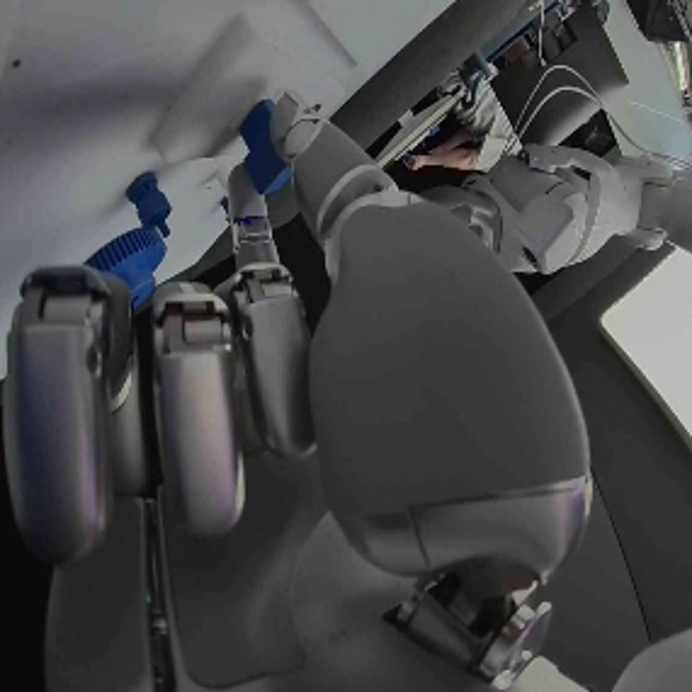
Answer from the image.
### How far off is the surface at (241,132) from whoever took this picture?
11.9 centimeters

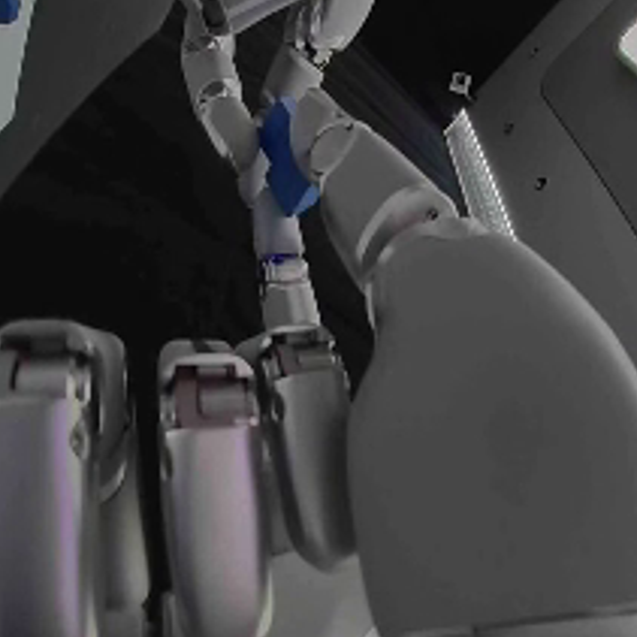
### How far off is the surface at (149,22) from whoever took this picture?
51.2 centimeters

